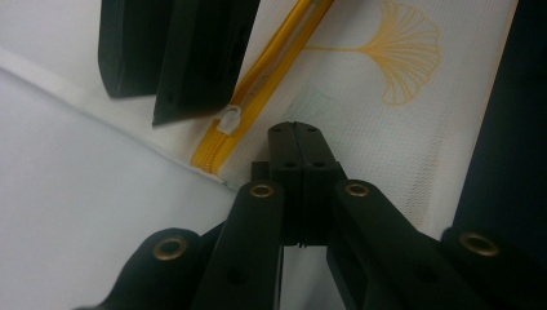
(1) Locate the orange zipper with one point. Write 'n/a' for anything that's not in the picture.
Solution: column 258, row 83
